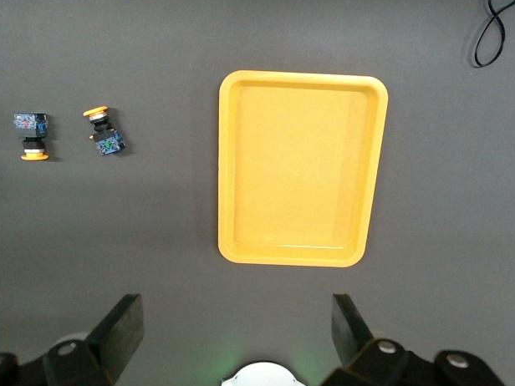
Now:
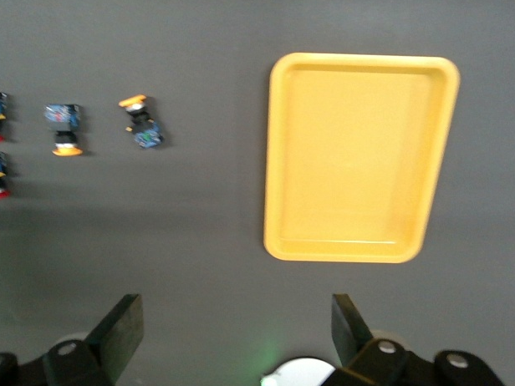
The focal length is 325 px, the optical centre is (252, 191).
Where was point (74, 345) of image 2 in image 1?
on the gripper
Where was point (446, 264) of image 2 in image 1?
[392, 269]
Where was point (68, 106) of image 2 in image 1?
[37, 115]
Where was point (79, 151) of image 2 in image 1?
[45, 156]
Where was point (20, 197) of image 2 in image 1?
out of view
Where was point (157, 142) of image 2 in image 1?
[117, 149]
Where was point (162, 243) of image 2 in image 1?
[123, 245]
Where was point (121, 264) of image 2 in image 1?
[84, 265]
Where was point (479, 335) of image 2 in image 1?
[428, 340]
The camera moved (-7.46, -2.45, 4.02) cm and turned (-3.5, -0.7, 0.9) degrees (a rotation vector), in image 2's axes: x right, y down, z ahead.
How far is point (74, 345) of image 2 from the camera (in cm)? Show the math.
In image 1: it moves with the camera, so can't triangulate
Depth by eye ≈ 10.7 cm
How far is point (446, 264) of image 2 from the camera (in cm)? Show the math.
In image 1: (392, 269)
Lens distortion: small
Without the rotation = (392, 269) rotated by (3.5, 0.7, -0.9) degrees = (396, 246)
Disparity in x = 396 - 446 = -50 px
Pixels from centre = 396 - 252 = 144 px
Depth = (focal length × move right - pixels from centre × move ahead) / disparity = (325 × (-7.46) - 144 × 4.02) / (-50) = (-2424.5 - 578.88) / (-50) = -3003.38 / (-50) = 60.1 cm
